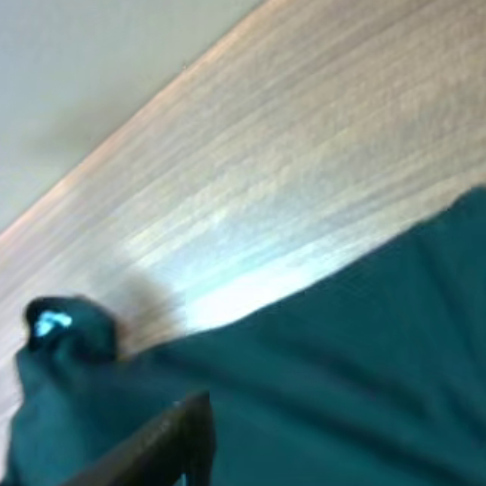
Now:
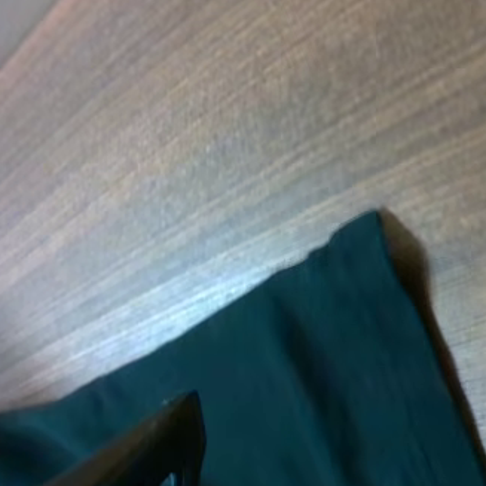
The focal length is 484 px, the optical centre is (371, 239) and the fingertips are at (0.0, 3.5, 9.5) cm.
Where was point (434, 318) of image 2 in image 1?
out of view
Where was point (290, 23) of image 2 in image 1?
[419, 66]
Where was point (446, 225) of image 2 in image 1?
out of view
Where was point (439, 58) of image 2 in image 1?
out of view
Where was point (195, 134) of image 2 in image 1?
[343, 139]
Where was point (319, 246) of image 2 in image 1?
[444, 208]
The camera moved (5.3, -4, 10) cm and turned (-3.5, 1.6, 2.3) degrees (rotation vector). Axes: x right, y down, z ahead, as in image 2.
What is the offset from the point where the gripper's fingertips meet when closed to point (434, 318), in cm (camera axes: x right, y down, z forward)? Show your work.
In image 1: out of view, so can't triangulate
Depth by eye ≈ 15.6 cm
Right of the camera = (x − centre x) × depth ÷ focal length = (434 − 371) × 15.6 ÷ 484 = 2.0 cm
Down from the camera = (y − centre y) × depth ÷ focal length = (318 − 239) × 15.6 ÷ 484 = 2.5 cm
From the fingertips = (right, down, depth) − fingertips = (2.0, 2.5, 15.6) − (0.0, 3.5, 9.5) = (2.0, -1.0, 6.1) cm
If I closed now, would that point be between the fingertips? no
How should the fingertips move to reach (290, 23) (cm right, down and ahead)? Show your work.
In image 1: (419, 66)
Lens distortion: small
With the camera's turn undone = (419, 66) rotated by (3.5, -1.6, -2.3) degrees = (399, 31)
Shift in x = 399 − 290 = 109 px
Pixels from centre = 399 − 371 = 28 px
Depth = (focal length × move right − pixels from centre × move ahead) ÷ shift = (484 × 5.3 − 28 × 10) ÷ 109 = (2565.2 − 280) ÷ 109 = 2285.2 ÷ 109 = 21.0 cm
Right of the camera = (x − centre x) × depth ÷ focal length = (290 − 371) × 21.0 ÷ 484 = -3.5 cm
Down from the camera = (y − centre y) × depth ÷ focal length = (23 − 239) × 21.0 ÷ 484 = -9.4 cm
From the fingertips = (right, down, depth) − fingertips = (-3.5, -9.4, 21.0) − (0.0, 3.5, 9.5) = (-3.5, -12.9, 11.5) cm
If I closed now, would that point be between the fingertips? no
